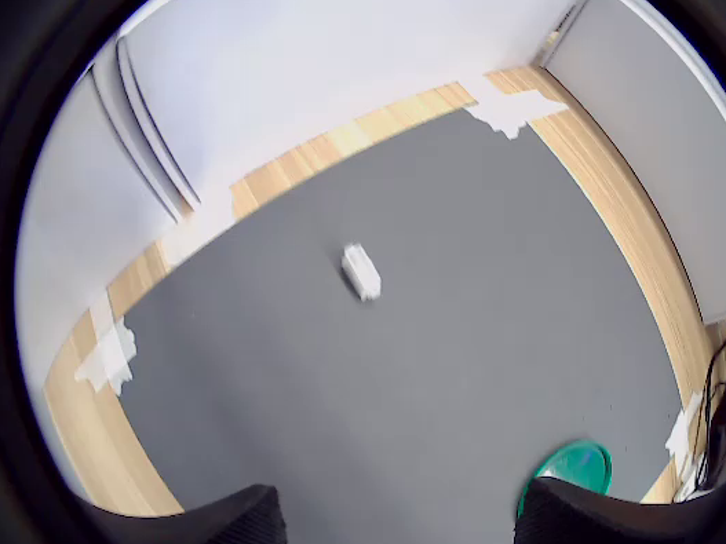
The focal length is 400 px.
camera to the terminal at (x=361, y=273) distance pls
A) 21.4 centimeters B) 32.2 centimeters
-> A
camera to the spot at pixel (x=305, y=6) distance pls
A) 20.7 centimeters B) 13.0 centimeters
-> B
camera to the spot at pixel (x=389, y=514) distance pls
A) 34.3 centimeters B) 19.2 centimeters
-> B
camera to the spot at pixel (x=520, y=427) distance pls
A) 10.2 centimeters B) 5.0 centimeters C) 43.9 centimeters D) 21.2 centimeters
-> D
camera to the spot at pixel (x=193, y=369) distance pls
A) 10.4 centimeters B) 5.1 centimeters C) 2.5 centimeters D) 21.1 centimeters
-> D
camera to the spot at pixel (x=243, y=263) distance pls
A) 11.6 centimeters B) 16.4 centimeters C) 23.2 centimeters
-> C
